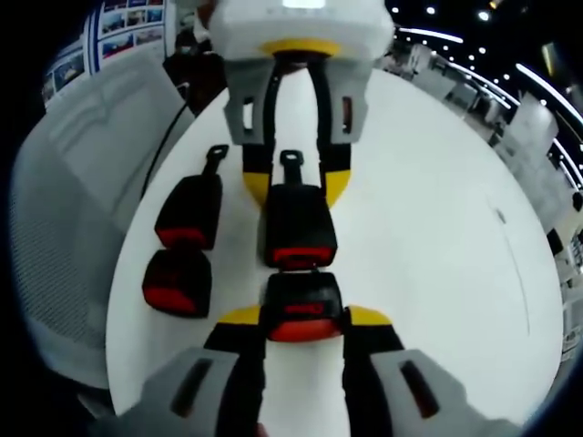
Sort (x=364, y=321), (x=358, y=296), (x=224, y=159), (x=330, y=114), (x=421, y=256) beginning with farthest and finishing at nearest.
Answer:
(x=224, y=159) → (x=421, y=256) → (x=358, y=296) → (x=330, y=114) → (x=364, y=321)

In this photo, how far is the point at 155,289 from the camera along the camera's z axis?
0.100 m

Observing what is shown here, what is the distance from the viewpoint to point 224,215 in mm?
173

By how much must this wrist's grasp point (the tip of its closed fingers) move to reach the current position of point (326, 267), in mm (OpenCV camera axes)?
(19, -25, 28)

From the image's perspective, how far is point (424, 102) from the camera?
632 millimetres

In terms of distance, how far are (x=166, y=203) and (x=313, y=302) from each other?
0.141m

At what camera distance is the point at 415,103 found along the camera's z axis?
1.814 feet

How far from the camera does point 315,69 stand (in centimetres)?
9.1

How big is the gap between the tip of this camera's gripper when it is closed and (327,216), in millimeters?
72

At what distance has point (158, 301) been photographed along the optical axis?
0.331 feet

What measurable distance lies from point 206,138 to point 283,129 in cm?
12.0

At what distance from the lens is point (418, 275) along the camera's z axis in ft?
0.505

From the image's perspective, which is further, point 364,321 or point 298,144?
point 298,144

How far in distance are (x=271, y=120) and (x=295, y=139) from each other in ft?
0.465

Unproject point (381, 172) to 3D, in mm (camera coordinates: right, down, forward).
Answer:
(110, -66, 233)

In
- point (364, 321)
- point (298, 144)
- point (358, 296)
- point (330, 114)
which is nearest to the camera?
point (364, 321)

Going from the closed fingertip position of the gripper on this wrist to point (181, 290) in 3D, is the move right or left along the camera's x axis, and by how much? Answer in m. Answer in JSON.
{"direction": "left", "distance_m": 0.080}

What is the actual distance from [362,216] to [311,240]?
3.23 inches

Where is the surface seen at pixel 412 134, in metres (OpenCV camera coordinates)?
(0.249, -0.193, 0.336)

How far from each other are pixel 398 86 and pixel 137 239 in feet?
3.746

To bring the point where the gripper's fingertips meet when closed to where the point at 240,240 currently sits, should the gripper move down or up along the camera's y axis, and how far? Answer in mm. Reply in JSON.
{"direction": "up", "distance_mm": 46}

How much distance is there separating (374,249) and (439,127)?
554 mm

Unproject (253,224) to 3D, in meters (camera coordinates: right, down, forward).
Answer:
(-0.040, 0.002, 0.171)

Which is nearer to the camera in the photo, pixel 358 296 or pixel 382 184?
pixel 358 296

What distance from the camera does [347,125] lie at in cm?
11.6

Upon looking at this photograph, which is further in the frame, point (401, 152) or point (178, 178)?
point (401, 152)

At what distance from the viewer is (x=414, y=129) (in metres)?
0.355
